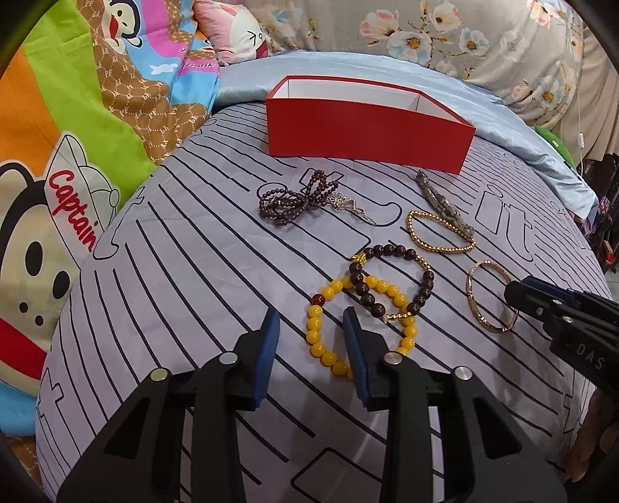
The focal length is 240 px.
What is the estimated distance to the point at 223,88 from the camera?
1.160ft

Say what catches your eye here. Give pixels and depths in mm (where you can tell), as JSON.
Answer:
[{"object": "open red box", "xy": [368, 131], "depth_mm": 211}, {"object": "floral blanket", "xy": [444, 35]}, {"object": "yellow bead bracelet", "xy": [320, 348]}, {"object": "colourful cartoon quilt", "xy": [58, 154]}, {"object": "dark brown bead bracelet", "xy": [391, 252]}, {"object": "thin gold bangle", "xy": [489, 296]}]

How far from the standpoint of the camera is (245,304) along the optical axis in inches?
5.24

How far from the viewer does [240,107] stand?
1.187 ft

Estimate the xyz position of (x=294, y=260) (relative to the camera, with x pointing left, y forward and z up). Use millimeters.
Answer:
(9, 153, -6)

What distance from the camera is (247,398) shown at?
0.201 ft

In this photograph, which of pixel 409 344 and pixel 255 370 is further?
pixel 409 344

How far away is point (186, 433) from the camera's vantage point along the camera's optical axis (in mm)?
81

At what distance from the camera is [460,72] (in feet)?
2.509

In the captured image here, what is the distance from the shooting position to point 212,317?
0.126 metres

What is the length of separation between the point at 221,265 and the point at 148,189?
0.141 metres

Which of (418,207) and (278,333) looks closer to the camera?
(278,333)

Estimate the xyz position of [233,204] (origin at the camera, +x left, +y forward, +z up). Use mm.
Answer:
(63, 186, 39)

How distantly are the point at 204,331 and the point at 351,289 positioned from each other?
0.296ft

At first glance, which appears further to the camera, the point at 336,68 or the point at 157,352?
the point at 336,68

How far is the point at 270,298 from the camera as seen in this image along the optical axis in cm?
13.6

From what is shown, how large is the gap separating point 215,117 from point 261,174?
0.228m

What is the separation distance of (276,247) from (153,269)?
91 millimetres
